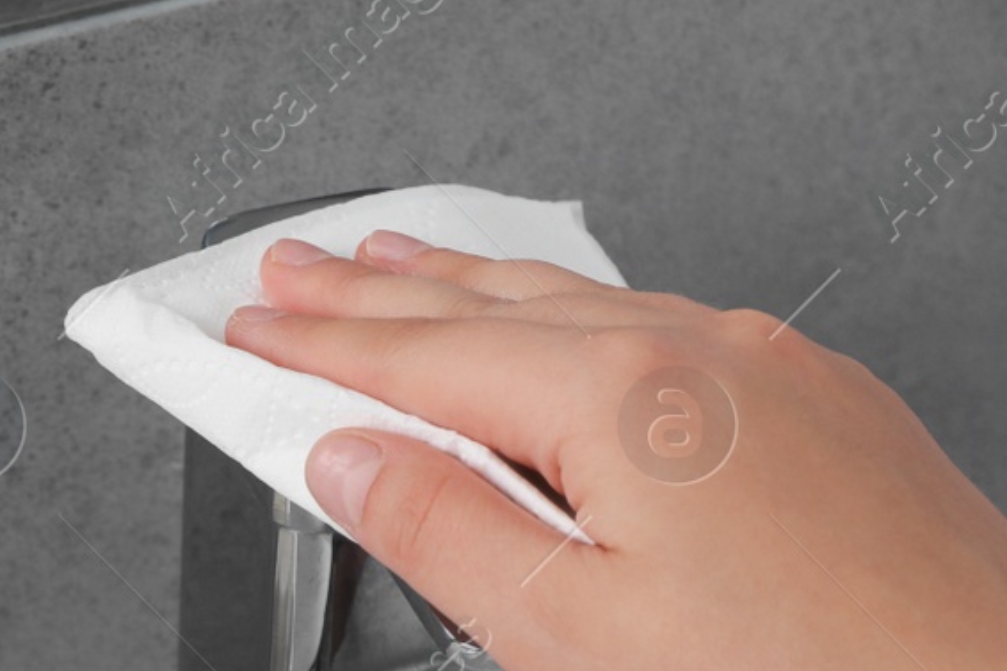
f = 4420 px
From the camera, how far is the white paper towel at pixel 283,401, in centimeters?
~64.0 cm.
